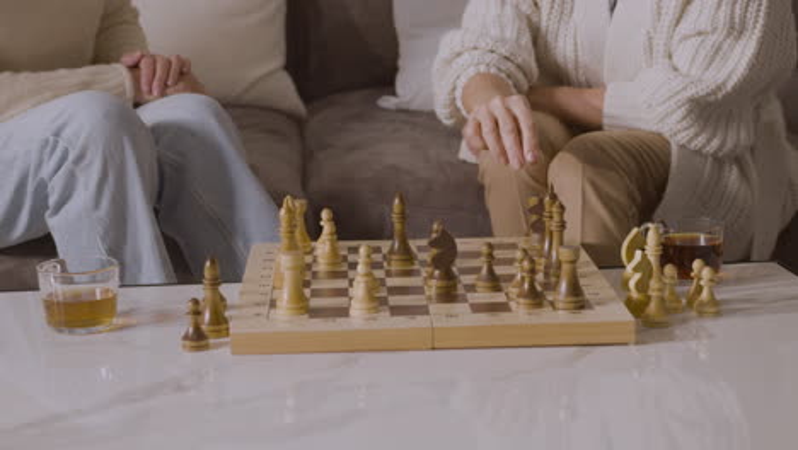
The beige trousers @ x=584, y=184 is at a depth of 250.7 centimetres.
